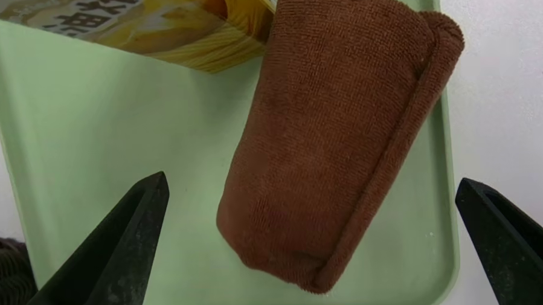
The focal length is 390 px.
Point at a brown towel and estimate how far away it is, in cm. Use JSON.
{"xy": [363, 54], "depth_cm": 14.8}
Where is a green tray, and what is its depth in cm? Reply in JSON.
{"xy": [110, 116], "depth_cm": 24.5}
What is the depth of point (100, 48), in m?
0.238
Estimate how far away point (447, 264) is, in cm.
21.2
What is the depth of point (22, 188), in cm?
26.0
